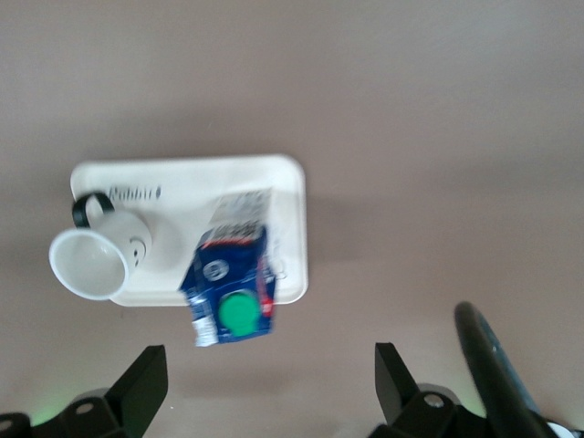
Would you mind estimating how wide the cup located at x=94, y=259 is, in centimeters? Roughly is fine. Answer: about 8 cm
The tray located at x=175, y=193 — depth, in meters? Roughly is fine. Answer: about 0.47 m
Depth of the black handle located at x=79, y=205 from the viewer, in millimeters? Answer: about 446 mm
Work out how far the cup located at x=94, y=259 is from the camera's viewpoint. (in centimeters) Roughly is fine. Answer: about 45 cm
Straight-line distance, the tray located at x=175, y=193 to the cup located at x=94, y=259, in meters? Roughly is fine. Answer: about 0.13 m
